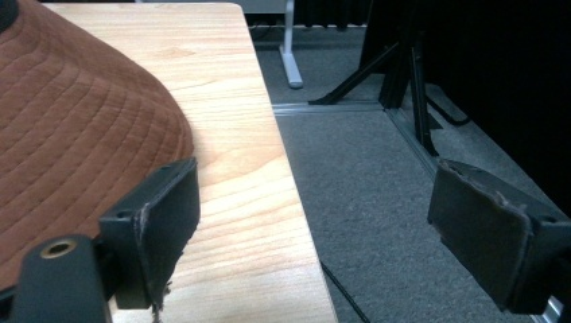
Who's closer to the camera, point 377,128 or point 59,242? Point 59,242, it seems.
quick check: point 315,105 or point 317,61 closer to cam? That would be point 315,105.
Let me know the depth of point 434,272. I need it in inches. 31.3 inches or so.
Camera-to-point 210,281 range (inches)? I'd estimate 4.9 inches.
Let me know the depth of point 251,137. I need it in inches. 7.9 inches or so.
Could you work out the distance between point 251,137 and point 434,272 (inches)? Roughly 31.6 inches.
